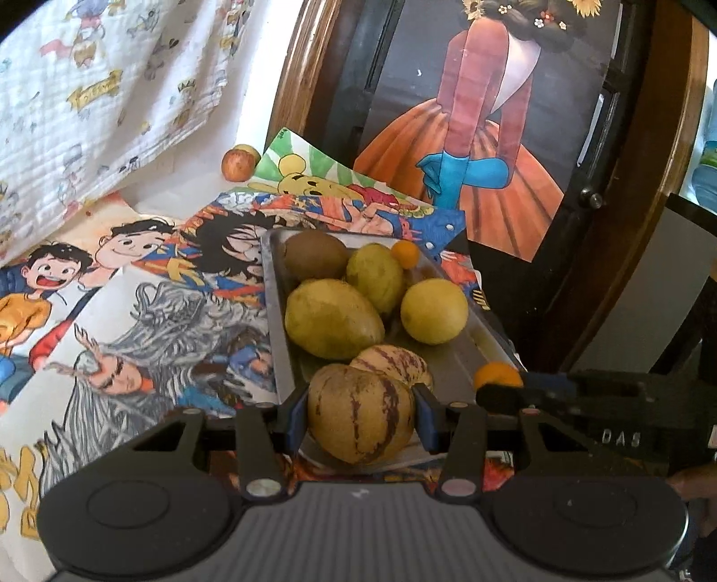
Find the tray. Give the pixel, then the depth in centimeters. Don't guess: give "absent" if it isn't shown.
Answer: [462, 358], 27.8 cm
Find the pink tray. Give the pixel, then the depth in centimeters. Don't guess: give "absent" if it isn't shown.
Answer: absent
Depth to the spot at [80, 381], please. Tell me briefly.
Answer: 14.7 cm from the camera.
